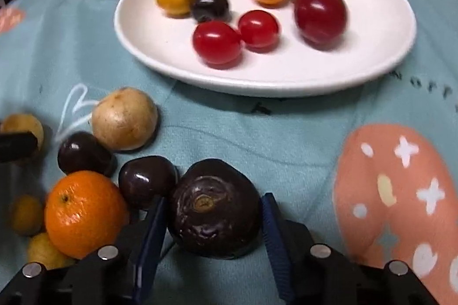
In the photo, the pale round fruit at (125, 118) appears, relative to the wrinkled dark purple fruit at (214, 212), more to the left.
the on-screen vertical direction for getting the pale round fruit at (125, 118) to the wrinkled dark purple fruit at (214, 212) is down
